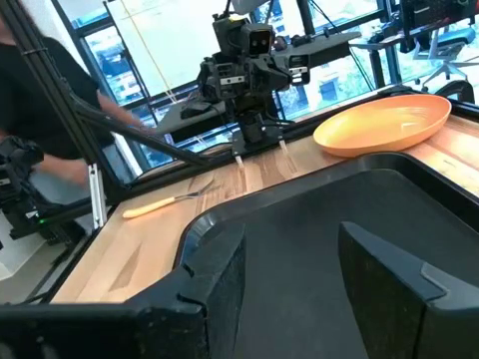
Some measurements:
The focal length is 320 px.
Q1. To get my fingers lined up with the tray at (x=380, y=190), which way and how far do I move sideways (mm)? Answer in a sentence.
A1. Lining my fingers up with the tray at (x=380, y=190) takes a sideways move of 149 millimetres right.

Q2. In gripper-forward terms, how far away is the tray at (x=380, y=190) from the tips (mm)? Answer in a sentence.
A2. In the pointing direction, the distance still to close between the jaws and the tray at (x=380, y=190) is 320 millimetres.

